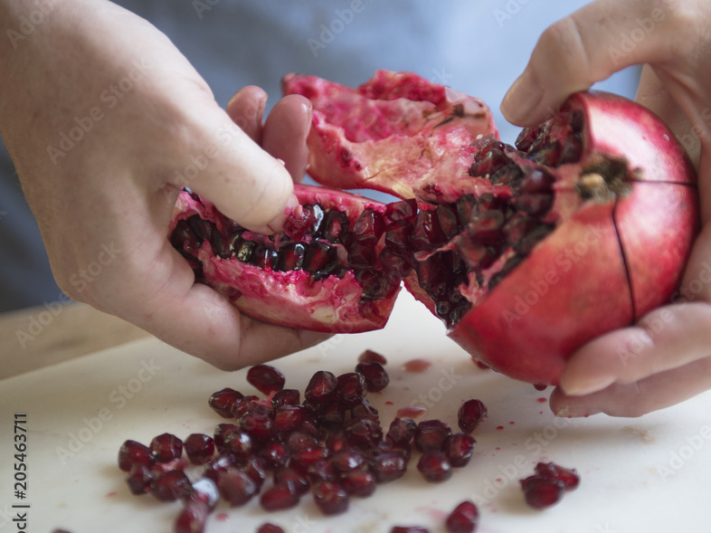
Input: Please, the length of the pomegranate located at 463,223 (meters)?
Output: 0.163m
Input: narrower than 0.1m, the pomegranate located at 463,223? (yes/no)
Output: yes
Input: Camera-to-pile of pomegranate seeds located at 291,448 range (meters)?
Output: 0.359m
